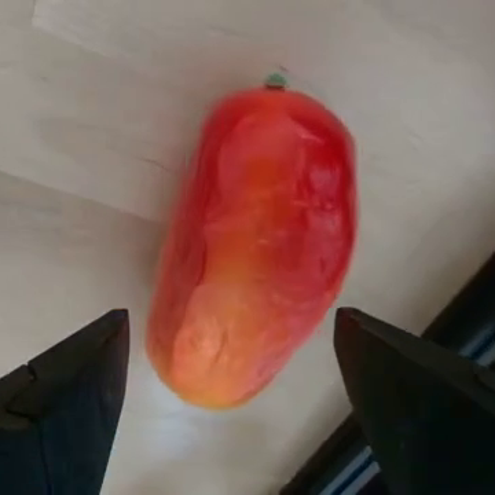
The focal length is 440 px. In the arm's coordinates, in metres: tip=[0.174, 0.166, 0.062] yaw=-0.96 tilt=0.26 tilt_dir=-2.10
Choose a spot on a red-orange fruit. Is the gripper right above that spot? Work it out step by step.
Red-orange fruit: at (255, 248)
Where the gripper would land: (218, 282)
Offset right in the image ≈ 0.010 m
Offset up in the image ≈ 0.010 m
Image right, in the arm's axes = (cos(yaw), sin(yaw)) = (cos(-0.96), sin(-0.96)) = (0.574, -0.819)
Image up, in the arm's axes = (-sin(yaw), cos(yaw)) = (0.819, 0.574)
Move = offset right × image right + offset up × image up = 0.010 × (0.574, -0.819) + 0.010 × (0.819, 0.574) = (0.014, -0.002) m
New position = tip + move = (0.174, 0.166) + (0.014, -0.002) = (0.188, 0.164) m
Length of the move = √(0.014² + (-0.002)²) = 0.014 m
Lined up (within 0.02 m)? 0.014 < 0.02, so yes
